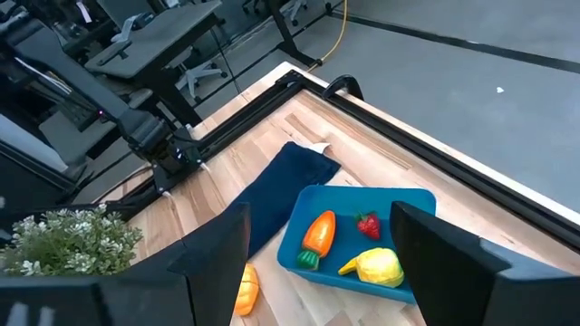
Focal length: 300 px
**Relative move from jaws to the strawberry?**
Right 8.7 cm, down 15.9 cm, forward 25.4 cm.

**Does the carrot located at (319, 238) lie closer than 40 cm to the tips of the claw?**
Yep.

